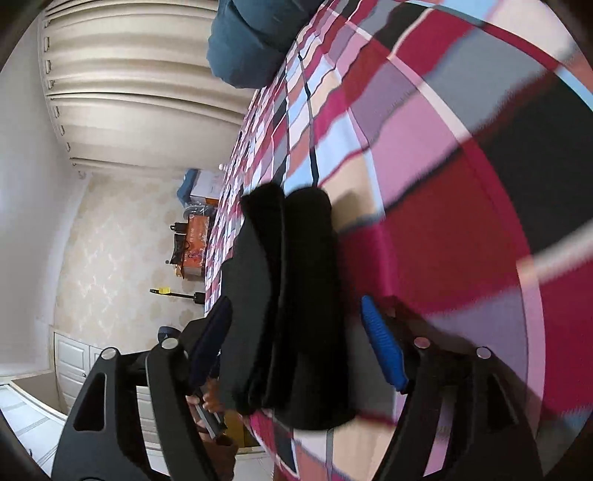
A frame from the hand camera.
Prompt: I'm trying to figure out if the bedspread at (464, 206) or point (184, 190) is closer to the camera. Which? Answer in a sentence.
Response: The nearer one is the bedspread at (464, 206).

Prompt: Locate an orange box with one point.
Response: (196, 244)

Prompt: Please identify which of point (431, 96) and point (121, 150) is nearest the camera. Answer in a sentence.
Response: The nearer one is point (431, 96).

